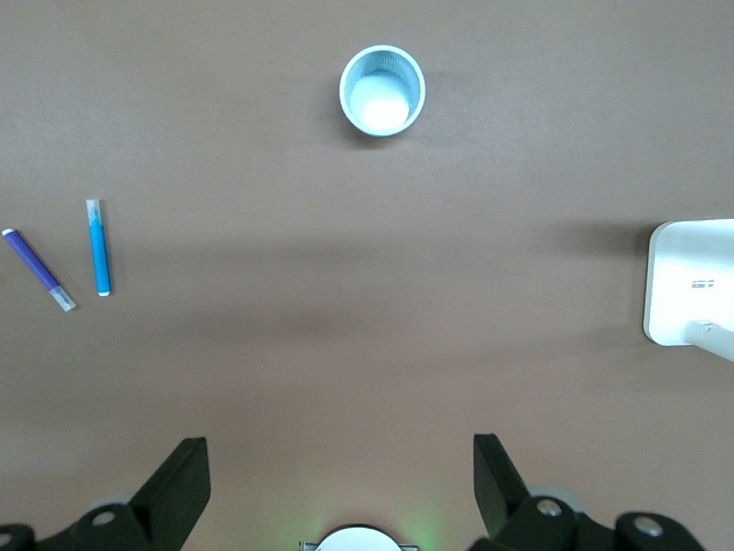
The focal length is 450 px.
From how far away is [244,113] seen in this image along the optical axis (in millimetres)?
574

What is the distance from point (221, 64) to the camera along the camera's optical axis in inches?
22.12

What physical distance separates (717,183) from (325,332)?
55.0 centimetres

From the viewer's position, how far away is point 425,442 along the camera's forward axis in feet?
2.179

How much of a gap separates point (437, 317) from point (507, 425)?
19.7cm

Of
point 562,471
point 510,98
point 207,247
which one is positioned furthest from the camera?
point 562,471

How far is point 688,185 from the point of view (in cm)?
57.1

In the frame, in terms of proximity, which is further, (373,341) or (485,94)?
(373,341)

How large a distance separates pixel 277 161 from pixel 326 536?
1.893ft

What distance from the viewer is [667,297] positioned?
0.587 metres

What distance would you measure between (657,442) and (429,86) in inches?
23.62

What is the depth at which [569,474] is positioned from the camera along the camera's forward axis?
0.666m

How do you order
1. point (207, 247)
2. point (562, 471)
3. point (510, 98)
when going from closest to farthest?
point (510, 98), point (207, 247), point (562, 471)

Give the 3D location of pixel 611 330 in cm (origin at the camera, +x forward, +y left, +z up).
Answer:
(61.7, -33.9, -7.6)

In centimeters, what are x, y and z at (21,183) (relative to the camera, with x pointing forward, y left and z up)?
(60.3, 46.3, 12.3)

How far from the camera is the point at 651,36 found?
0.536 meters

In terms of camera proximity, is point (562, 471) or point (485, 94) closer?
point (485, 94)

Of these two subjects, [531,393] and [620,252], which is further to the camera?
[531,393]

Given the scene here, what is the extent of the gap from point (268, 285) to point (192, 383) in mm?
191

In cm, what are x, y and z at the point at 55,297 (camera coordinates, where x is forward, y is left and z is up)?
(62.4, 43.3, -3.1)

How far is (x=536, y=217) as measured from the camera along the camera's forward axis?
58.8 cm

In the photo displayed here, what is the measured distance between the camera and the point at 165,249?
61.6 centimetres

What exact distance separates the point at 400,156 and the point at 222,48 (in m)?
0.258
